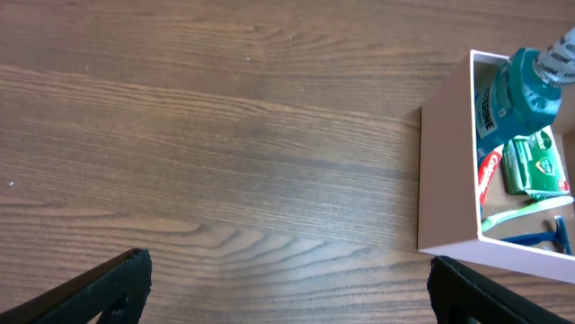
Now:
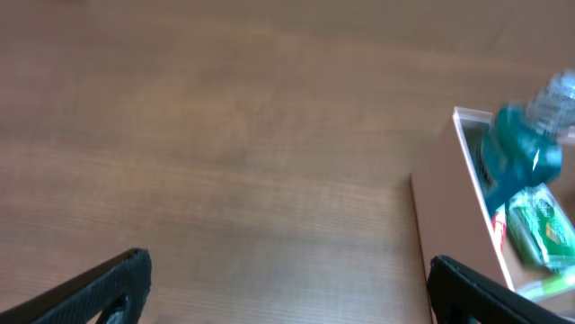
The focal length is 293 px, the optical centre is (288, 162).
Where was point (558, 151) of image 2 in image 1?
[559, 99]
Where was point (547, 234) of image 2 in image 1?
[537, 164]
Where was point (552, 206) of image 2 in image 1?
[551, 139]
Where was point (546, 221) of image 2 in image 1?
[540, 153]
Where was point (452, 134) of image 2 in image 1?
[465, 76]
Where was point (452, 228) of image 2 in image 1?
[447, 160]
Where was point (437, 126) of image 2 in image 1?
[459, 50]
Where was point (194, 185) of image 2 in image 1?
[219, 112]
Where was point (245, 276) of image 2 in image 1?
[267, 192]
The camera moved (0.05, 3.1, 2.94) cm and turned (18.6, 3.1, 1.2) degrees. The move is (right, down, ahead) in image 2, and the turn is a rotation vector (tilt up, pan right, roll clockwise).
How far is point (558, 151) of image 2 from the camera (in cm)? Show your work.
Same point in image 1: (559, 99)
Lens distortion: small
With the camera's turn undone = (559, 99) rotated by (-18.6, -3.1, -1.2) degrees = (526, 191)
Shift in y = 191 - 151 = 40 px
Pixels from centre = 191 - 162 = 29 px
Depth = (focal length * move down - pixels from centre * move ahead) / shift = (293 * 3.1 - 29 * 2.94) / 40 = (908.3 - 85.26) / 40 = 823.04 / 40 = 20.6 cm
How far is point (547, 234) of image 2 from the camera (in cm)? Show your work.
Same point in image 1: (537, 164)
Lens distortion: small
With the camera's turn undone = (537, 164) rotated by (-18.6, -3.1, -1.2) degrees = (524, 255)
Shift in x = 524 - 547 = -23 px
Pixels from centre = 524 - 288 = 236 px
Depth = (focal length * move right - pixels from centre * move ahead) / shift = (293 * 0.05 - 236 * 2.94) / (-23) = (14.65 - 693.84) / (-23) = -679.19 / (-23) = 29.5 cm
